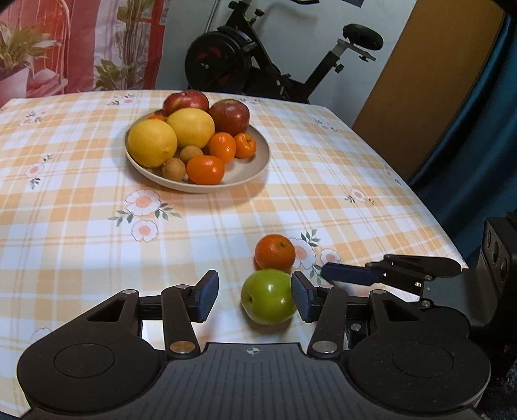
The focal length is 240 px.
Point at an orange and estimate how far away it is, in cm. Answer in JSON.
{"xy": [275, 253], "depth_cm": 21.2}
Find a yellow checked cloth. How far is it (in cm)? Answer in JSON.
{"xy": [87, 229], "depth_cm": 19.8}
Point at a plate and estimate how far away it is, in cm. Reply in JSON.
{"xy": [239, 171], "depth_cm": 31.1}
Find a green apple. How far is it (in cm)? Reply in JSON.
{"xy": [266, 299], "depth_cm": 16.6}
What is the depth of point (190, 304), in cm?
9.8
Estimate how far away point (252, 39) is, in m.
1.04
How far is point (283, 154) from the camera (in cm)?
37.9
